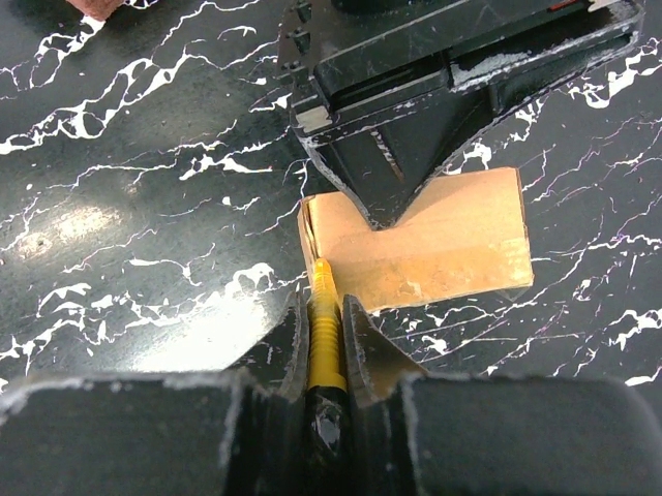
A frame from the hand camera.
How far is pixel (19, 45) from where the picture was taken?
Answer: roughly 10.8 inches
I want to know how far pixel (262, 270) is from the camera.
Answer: roughly 11.6 inches
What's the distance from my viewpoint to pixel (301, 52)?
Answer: roughly 4.8 inches
